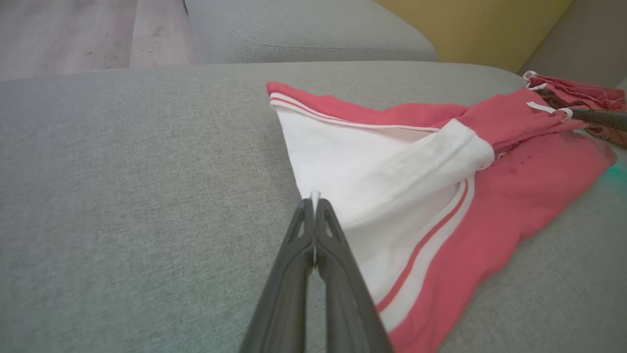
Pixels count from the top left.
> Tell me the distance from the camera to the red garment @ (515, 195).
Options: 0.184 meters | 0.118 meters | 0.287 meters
0.184 meters
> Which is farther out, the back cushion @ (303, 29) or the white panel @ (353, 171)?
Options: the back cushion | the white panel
the back cushion
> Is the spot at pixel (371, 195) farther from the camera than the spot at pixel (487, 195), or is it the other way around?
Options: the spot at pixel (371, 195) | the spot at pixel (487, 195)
the spot at pixel (487, 195)
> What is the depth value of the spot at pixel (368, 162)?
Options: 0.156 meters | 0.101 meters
0.156 meters
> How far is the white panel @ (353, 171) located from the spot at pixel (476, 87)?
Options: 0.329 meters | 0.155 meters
0.329 meters
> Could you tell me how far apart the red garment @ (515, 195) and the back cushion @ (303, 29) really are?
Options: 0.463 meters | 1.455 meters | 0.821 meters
0.463 meters
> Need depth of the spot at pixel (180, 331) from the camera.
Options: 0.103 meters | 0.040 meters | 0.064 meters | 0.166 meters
0.103 meters
